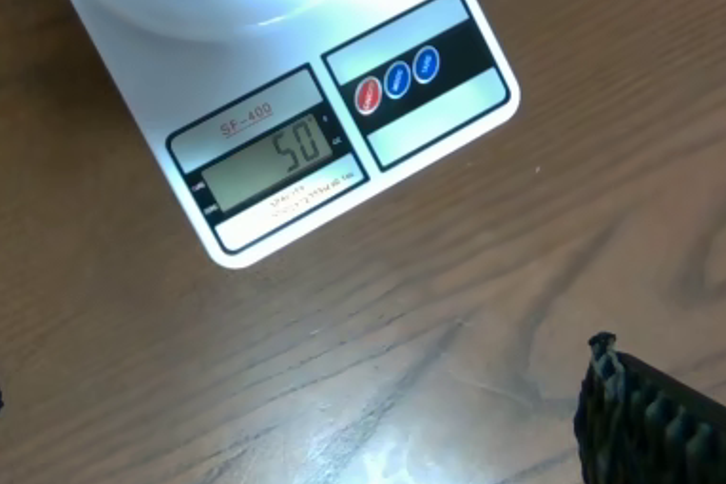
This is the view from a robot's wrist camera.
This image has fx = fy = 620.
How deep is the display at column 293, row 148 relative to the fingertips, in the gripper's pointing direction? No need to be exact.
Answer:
~0.16 m
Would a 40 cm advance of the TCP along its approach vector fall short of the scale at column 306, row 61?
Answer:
no
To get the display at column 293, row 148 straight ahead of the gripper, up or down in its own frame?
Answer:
down
